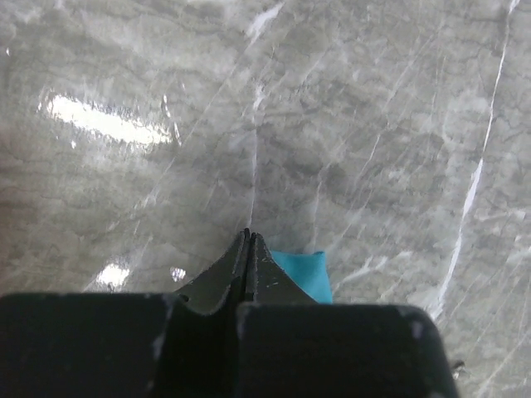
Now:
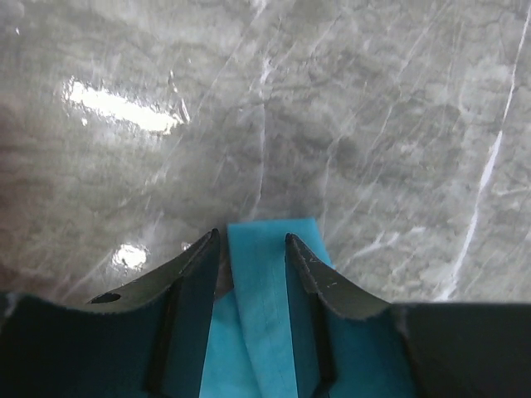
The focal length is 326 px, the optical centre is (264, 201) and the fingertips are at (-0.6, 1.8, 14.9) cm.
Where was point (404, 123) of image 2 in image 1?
[391, 150]
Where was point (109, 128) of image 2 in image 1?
[99, 151]
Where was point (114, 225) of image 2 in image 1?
[101, 249]
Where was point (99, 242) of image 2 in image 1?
[84, 267]
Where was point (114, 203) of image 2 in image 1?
[102, 227]
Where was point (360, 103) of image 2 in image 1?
[349, 130]
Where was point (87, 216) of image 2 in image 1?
[72, 241]
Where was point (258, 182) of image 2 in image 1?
[249, 206]
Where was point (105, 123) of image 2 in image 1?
[95, 146]
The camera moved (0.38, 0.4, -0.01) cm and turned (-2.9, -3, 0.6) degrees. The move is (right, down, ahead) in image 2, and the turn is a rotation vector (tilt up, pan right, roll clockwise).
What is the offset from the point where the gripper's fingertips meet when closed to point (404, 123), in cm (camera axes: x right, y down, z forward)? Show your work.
Match in image 1: (391, 150)
Lens distortion: small
With the camera's turn undone = (391, 150) rotated by (2.9, 3, -0.6) degrees = (412, 130)
Parallax in x = 412 - 404 = 8 px, too small to triangulate
Depth by eye ≈ 16.1 cm
Right of the camera = (x - centre x) × depth / focal length = (404 - 264) × 16.1 / 326 = 6.9 cm
Down from the camera = (y - centre y) × depth / focal length = (123 - 201) × 16.1 / 326 = -3.9 cm
From the fingertips = (right, down, depth) - fingertips = (6.9, -3.9, 16.1) - (-0.6, 1.8, 14.9) = (7.5, -5.7, 1.2) cm
Is that point where the fingertips would close? no
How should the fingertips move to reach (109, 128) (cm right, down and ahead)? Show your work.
Match in image 1: (99, 151)
Lens distortion: small
With the camera's turn undone = (99, 151) rotated by (2.9, 3, -0.6) degrees = (118, 137)
Parallax in x = 118 - 109 = 9 px, too small to triangulate
Depth by eye ≈ 13.7 cm
Right of the camera = (x - centre x) × depth / focal length = (109 - 264) × 13.7 / 326 = -6.5 cm
Down from the camera = (y - centre y) × depth / focal length = (128 - 201) × 13.7 / 326 = -3.1 cm
From the fingertips = (right, down, depth) - fingertips = (-6.5, -3.1, 13.7) - (-0.6, 1.8, 14.9) = (-5.9, -4.9, -1.2) cm
Is that point where the fingertips would close? no
